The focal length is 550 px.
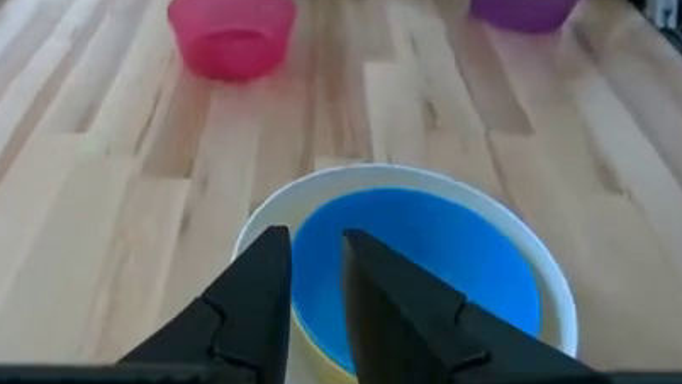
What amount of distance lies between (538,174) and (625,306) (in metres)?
0.121

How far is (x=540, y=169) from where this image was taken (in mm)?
450

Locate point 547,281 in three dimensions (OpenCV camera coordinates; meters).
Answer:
(0.100, 0.043, 0.287)

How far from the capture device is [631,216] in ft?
1.383

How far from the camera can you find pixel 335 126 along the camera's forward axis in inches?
18.31

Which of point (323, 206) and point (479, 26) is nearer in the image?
point (323, 206)

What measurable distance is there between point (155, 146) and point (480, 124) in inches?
10.82

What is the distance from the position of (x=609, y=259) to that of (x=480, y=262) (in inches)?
5.02

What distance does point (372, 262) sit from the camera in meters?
0.089

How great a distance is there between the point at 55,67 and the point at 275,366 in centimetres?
51.7

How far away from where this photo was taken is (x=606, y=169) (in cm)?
45.8

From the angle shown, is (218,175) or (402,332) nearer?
(402,332)

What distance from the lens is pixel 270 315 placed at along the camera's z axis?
0.230 ft

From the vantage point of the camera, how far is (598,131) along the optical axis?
495 millimetres

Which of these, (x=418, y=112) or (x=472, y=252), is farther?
(x=418, y=112)

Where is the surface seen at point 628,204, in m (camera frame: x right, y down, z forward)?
(0.208, 0.009, 0.430)

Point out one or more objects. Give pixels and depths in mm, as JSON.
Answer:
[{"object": "yellow bowl", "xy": [340, 381], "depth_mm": 243}, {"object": "blue bowl", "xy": [445, 242], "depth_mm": 326}]

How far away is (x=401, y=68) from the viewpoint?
1.779ft
